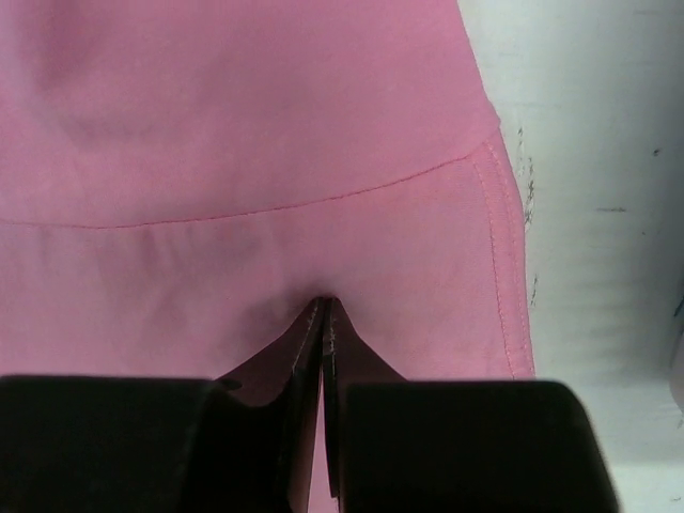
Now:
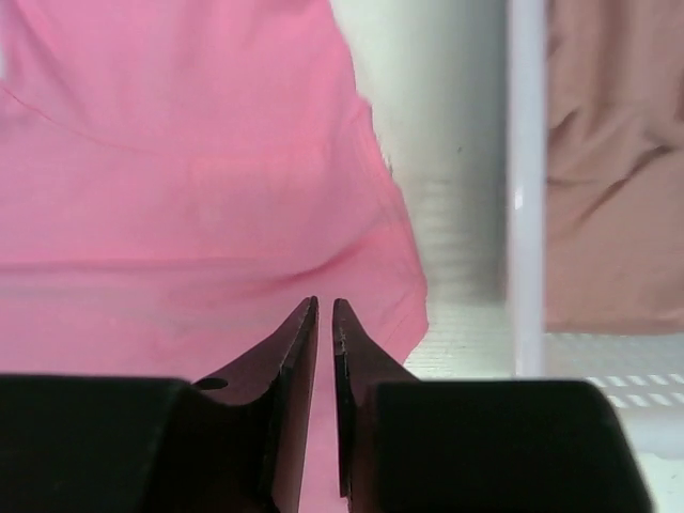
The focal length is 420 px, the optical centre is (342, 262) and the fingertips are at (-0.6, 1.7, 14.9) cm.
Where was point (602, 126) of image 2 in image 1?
out of view
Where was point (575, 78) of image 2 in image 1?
out of view
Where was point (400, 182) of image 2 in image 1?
[542, 213]
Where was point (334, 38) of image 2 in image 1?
out of view
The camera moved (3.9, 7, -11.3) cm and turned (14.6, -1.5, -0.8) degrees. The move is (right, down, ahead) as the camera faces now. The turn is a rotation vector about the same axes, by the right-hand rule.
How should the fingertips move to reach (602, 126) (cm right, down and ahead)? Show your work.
Same point in image 1: out of view, so can't triangulate
Estimated depth ≈ 15.8 cm
Right of the camera = (x - centre x) × depth / focal length = (602 - 342) × 15.8 / 420 = 9.8 cm
Down from the camera = (y - centre y) × depth / focal length = (126 - 262) × 15.8 / 420 = -5.1 cm
From the fingertips = (right, down, depth) - fingertips = (9.8, -5.1, 15.8) - (-0.6, 1.7, 14.9) = (10.4, -6.8, 0.9) cm
Would the fingertips close on that exact spot? no
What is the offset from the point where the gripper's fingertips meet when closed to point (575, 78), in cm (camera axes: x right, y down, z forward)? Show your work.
Same point in image 1: out of view, so can't triangulate
Estimated depth ≈ 15.4 cm
Right of the camera ≈ 8.7 cm
Down from the camera ≈ -6.9 cm
From the fingertips = (right, down, depth) - fingertips = (8.7, -6.9, 15.4) - (-0.6, 1.7, 14.9) = (9.3, -8.6, 0.5) cm
Would the fingertips close on that exact spot? no
